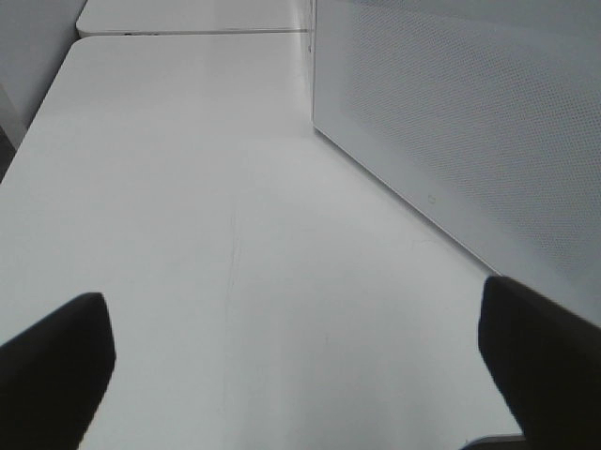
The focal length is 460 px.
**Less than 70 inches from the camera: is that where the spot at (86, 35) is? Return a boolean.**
true

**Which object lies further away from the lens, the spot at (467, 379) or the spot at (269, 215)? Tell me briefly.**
the spot at (269, 215)

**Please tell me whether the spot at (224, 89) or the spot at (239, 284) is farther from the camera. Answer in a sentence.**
I think the spot at (224, 89).

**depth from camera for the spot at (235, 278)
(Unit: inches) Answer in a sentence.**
The spot at (235, 278) sits about 16.7 inches away.

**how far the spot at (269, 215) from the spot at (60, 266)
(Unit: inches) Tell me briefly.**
Best guess: 7.9 inches.

